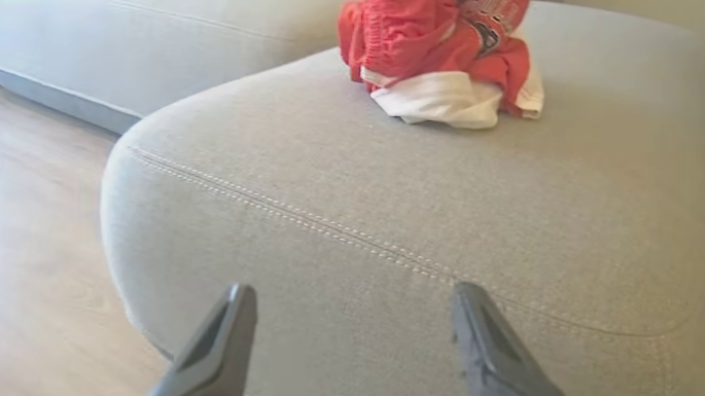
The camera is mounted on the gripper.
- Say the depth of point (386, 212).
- 0.372 metres
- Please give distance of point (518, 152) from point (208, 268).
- 0.283 metres
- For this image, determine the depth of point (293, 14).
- 0.914 metres
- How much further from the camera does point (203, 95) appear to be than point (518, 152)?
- 0.129 metres
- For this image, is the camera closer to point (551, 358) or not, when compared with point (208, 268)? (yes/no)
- yes
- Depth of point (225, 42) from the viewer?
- 0.904 metres
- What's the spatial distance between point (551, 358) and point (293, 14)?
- 0.775 metres
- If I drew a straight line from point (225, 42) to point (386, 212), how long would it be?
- 0.648 metres
